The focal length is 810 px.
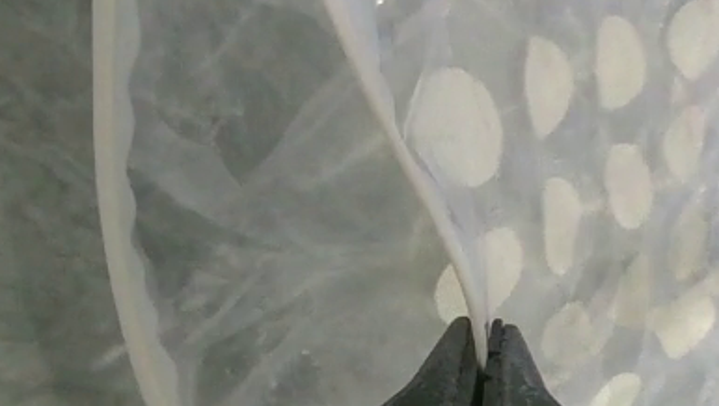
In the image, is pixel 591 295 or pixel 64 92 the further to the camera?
pixel 591 295

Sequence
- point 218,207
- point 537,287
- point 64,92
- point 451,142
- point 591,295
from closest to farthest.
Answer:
point 64,92, point 218,207, point 451,142, point 537,287, point 591,295

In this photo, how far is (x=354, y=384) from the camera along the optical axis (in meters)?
0.199

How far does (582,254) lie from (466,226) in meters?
0.056

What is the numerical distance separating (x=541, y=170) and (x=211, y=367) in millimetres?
112

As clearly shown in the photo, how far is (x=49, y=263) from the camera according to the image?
15.3cm

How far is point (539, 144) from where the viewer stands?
232 millimetres

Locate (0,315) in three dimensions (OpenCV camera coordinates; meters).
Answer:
(-0.059, 0.019, 0.149)

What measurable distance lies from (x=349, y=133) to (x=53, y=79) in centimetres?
6.3

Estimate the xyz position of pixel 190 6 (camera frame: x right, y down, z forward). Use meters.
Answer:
(-0.030, -0.037, 0.162)

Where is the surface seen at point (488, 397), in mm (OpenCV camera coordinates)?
(17, 25, 102)

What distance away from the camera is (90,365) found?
0.159 metres

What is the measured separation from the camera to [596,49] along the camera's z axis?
24.4cm

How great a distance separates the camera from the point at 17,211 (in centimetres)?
14.9

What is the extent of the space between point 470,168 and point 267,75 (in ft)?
0.215

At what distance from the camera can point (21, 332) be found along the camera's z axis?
151 millimetres

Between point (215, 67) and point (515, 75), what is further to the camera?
point (515, 75)

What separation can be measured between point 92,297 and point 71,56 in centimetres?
4.3

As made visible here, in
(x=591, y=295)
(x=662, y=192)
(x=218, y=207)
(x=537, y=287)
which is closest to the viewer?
(x=218, y=207)

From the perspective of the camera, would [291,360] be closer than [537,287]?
Yes

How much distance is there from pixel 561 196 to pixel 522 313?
0.126 ft

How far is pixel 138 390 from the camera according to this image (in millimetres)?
165

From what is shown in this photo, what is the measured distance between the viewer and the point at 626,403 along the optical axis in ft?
0.928
